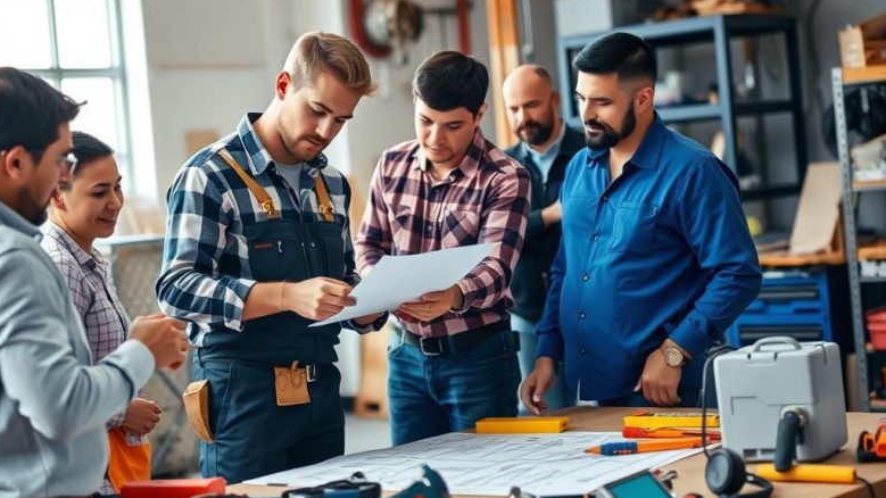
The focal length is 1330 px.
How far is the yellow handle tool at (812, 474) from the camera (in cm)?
235.2
